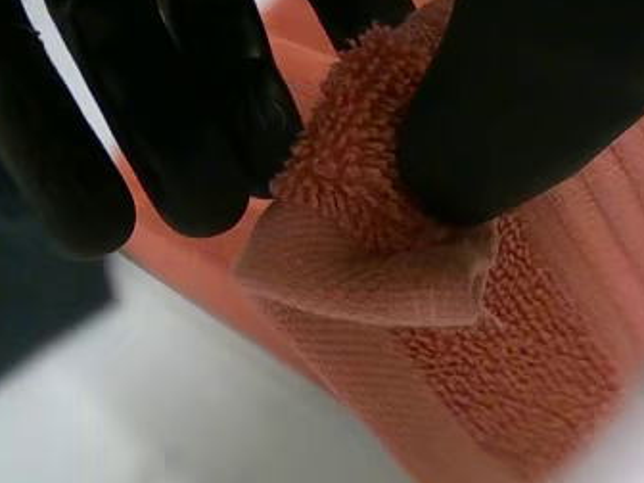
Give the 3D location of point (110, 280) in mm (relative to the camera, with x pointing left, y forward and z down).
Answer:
(105, 369, 20)

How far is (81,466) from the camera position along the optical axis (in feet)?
1.06

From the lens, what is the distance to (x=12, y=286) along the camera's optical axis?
342 millimetres

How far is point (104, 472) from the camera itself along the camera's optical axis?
319 millimetres

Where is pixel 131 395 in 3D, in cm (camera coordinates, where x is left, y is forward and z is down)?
(8.6, 33.4, 6.9)

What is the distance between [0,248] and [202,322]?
0.330ft

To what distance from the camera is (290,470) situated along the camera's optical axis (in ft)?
1.00

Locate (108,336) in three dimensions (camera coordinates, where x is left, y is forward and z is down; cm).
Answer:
(10.1, 35.0, 4.5)

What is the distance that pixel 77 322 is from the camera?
358 millimetres

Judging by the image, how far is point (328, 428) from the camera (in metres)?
0.31

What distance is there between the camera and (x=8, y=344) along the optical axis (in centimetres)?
34.3

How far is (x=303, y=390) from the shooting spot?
322 mm

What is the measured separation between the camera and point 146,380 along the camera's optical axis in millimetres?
336
